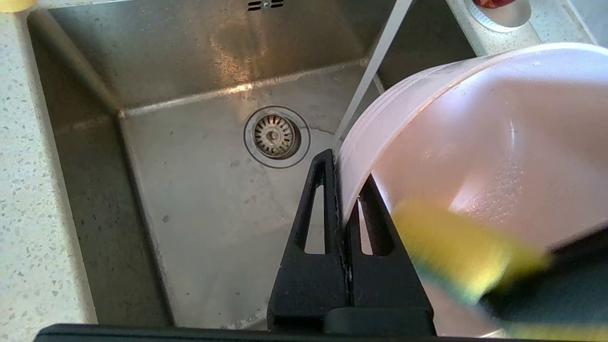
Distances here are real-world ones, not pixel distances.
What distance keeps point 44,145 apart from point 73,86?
0.133 metres

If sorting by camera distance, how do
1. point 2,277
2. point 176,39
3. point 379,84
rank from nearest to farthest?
point 2,277, point 176,39, point 379,84

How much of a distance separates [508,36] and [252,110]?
39.8 cm

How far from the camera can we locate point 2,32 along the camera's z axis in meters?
0.283

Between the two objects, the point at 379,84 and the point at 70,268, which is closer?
the point at 70,268

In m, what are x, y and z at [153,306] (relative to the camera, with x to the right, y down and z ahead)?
(-0.192, 0.165, 0.384)

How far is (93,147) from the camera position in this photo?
36.0 cm

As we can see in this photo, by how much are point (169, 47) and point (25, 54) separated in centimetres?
16.1

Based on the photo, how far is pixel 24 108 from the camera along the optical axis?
0.268 m

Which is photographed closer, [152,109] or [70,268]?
[70,268]

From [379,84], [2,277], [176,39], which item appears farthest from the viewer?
[379,84]

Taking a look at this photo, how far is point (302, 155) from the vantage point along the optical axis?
1.775ft

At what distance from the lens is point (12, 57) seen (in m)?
0.280

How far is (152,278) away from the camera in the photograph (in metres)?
0.413

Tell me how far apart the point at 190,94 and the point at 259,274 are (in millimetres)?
317

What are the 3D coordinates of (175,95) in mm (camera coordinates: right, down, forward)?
(-214, -131, 507)

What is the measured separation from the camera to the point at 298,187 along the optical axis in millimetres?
524

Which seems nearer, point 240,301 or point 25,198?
point 25,198

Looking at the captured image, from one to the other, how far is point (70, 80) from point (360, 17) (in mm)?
415

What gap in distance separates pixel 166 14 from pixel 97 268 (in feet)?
0.954

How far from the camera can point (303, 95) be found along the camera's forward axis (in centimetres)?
56.9

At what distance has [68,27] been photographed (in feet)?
1.097

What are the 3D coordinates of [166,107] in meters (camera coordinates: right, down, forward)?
(-0.232, -0.113, 0.511)
